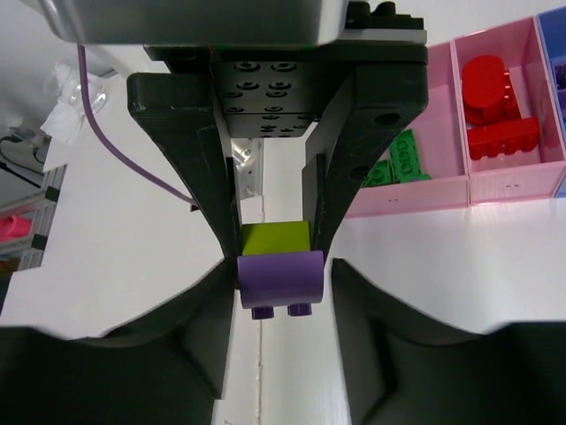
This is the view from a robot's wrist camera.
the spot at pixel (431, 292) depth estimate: 361mm
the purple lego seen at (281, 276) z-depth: 128mm
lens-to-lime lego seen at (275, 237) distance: 162mm
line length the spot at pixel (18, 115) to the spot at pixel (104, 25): 1306mm
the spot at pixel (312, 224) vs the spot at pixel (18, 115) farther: the spot at pixel (18, 115)
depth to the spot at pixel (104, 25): 64mm
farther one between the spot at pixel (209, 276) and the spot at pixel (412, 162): the spot at pixel (412, 162)
